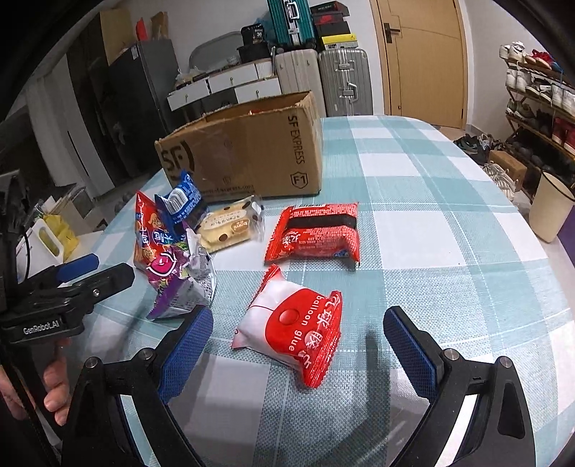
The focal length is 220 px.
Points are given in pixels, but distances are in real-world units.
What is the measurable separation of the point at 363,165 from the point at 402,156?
0.07m

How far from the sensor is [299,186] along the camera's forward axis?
0.761ft

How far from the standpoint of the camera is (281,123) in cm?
18.1

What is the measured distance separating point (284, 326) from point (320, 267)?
67mm

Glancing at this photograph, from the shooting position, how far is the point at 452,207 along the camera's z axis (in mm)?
192

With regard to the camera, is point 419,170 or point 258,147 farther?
point 419,170

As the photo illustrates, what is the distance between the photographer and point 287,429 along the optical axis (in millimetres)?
94

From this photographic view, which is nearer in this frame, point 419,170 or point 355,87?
point 419,170

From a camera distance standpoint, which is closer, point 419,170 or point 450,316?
point 450,316

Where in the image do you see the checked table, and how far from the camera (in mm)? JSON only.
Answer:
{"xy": [449, 233], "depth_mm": 170}

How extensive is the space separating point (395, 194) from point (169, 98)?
6.536 ft

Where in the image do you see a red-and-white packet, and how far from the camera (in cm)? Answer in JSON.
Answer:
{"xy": [290, 334], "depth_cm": 11.2}

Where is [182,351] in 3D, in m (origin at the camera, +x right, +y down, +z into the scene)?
(-0.047, 0.042, 0.075)

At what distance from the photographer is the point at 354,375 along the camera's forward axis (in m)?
0.11

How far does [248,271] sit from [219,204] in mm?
131

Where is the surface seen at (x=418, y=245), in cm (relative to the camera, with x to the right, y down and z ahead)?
(10.3, -0.4, 16.8)

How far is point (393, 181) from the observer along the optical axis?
24.0 centimetres

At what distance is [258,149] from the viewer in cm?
20.5

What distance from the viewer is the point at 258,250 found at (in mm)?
198
